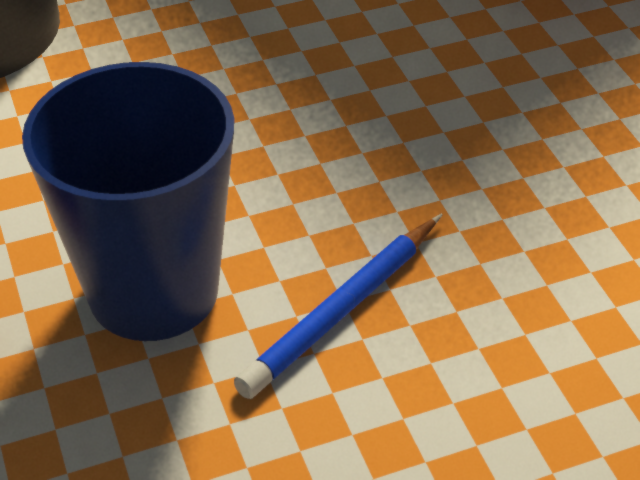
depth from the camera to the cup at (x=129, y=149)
About 0.487 meters.
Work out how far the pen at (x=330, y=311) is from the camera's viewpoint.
About 0.484 meters.
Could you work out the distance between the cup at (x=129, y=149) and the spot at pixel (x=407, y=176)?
About 0.133 meters.
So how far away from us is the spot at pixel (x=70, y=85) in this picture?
About 0.458 meters.
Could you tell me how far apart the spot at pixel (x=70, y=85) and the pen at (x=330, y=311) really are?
About 0.133 meters.
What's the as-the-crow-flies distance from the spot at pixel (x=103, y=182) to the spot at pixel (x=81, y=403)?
About 0.089 meters.
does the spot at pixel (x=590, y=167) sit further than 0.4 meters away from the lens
Yes.
